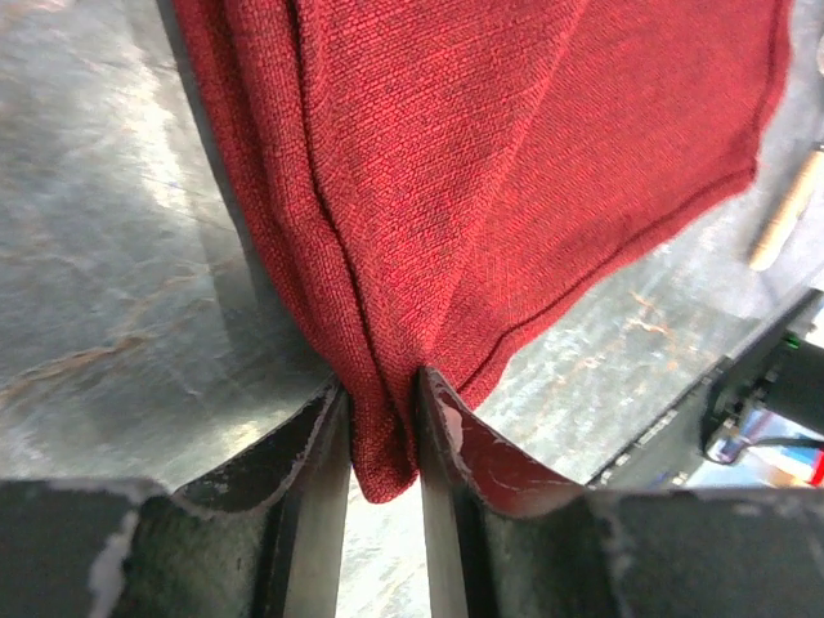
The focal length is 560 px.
<question>gap between jaw tips and the napkin at [504, 143]?
(A) 0.12 meters
(B) 0.36 meters
(C) 0.21 meters
(D) 0.07 meters</question>
<answer>(D) 0.07 meters</answer>
